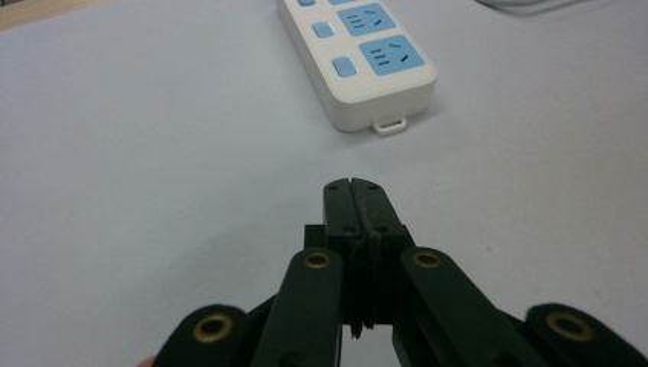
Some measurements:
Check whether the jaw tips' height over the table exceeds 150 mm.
no
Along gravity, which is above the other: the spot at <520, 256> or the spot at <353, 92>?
the spot at <353, 92>
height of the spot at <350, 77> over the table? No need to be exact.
around 29 mm
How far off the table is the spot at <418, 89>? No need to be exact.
around 26 mm
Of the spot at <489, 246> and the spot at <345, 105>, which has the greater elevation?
the spot at <345, 105>
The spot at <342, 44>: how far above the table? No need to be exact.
around 29 mm
